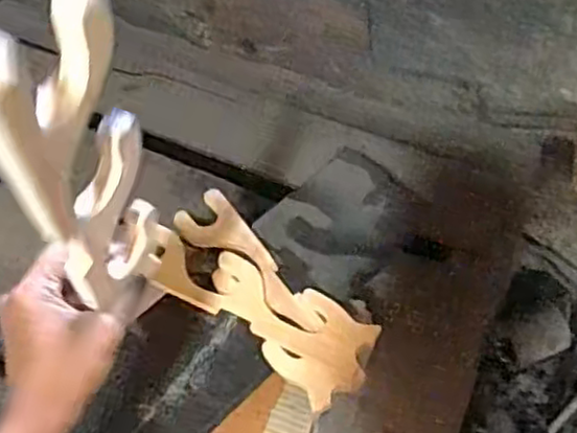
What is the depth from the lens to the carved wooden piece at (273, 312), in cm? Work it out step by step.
Opposite edges: (180, 211), (353, 390)
Real size across the view: about 28.1 cm
Size in pixels = sqrt((353 - 180)^2 + (390 - 211)^2) = 249 px
Focal length: about 730 px
Depth = focal length * real size / size in pixels = 730 * 28.1 / 249 = 82.4 cm
